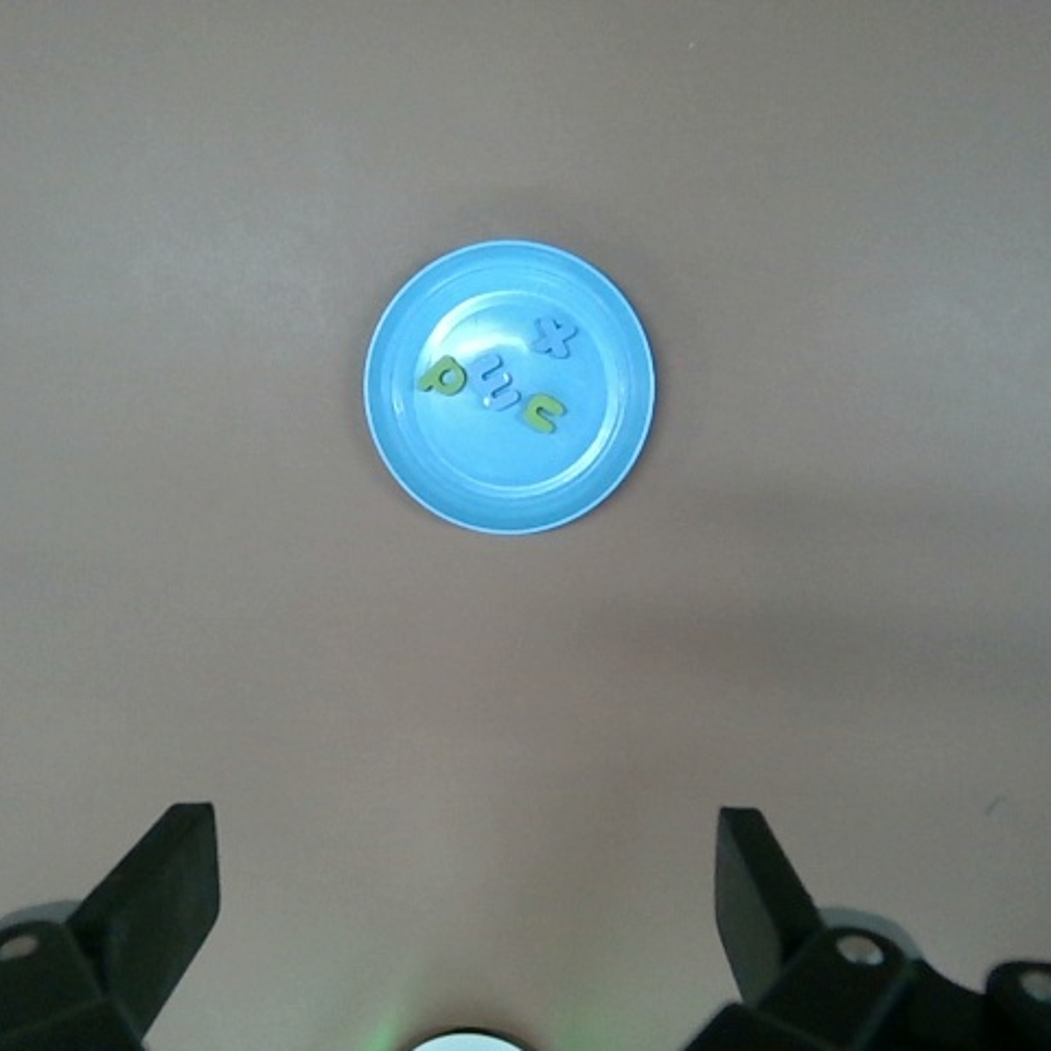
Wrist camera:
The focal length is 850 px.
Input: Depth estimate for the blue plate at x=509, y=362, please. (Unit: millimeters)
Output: 593 millimeters
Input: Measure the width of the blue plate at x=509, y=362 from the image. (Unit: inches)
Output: 7.8 inches
